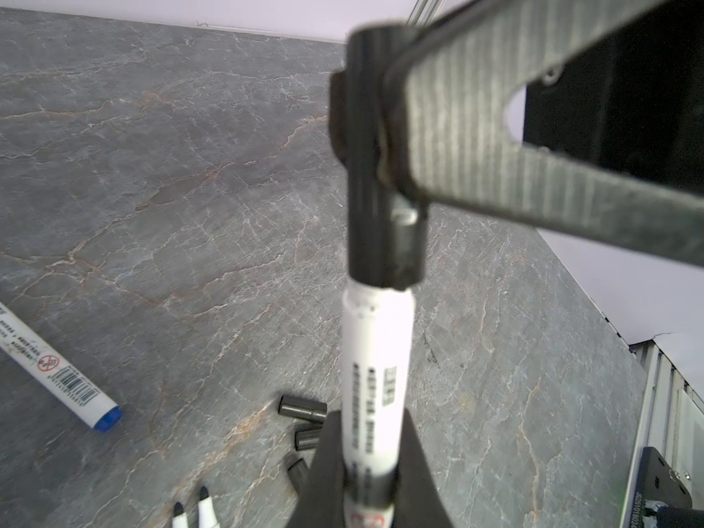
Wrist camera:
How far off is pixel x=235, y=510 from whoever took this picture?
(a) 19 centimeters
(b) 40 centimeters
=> a
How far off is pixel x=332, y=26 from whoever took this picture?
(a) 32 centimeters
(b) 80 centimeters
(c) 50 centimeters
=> c
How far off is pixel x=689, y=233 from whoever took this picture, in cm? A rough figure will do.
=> 4 centimeters
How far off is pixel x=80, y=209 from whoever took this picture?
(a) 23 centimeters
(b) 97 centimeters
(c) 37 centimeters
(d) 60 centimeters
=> a
